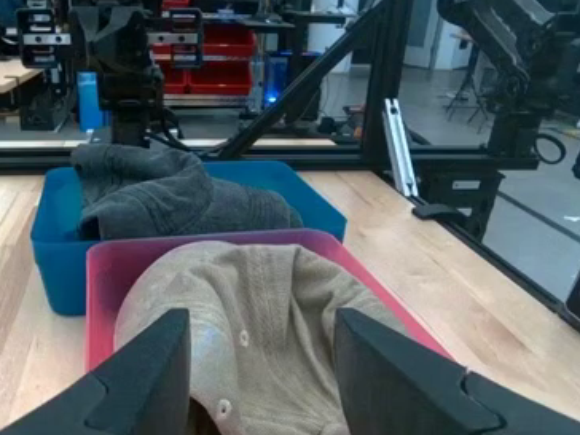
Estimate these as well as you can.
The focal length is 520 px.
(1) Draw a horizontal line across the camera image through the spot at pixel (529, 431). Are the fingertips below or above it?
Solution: above
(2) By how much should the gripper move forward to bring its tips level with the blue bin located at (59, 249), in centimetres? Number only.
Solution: 26.4
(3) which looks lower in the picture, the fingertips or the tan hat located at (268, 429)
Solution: the tan hat located at (268, 429)
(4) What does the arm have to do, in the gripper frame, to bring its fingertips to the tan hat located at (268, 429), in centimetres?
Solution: 1.1 to the right / 9.3 down / 8.3 forward
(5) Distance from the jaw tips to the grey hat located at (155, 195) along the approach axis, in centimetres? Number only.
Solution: 30.8
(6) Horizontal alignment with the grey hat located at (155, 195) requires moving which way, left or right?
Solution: left
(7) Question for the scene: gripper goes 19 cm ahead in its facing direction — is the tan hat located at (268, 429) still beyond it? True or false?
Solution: false
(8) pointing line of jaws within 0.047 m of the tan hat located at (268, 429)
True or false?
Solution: false
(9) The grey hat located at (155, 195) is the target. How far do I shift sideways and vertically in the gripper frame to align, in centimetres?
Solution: 6.1 to the left / 4.9 down
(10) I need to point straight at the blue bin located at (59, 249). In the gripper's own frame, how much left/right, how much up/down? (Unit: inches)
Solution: 5.1 to the left / 3.1 down
